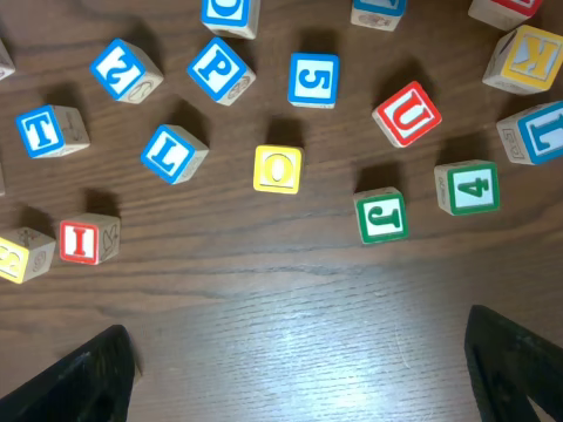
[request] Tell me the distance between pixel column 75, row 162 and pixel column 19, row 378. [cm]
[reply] Approximately 20.8 centimeters.
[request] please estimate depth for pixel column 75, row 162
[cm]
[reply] Close to 29.9 centimeters.
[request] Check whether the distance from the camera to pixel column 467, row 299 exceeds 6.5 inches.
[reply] Yep
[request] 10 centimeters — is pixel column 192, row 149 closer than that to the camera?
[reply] Nope
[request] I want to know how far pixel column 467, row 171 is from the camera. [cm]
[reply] Its depth is about 23.5 centimeters.
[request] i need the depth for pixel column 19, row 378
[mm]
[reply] 343 millimeters from the camera.
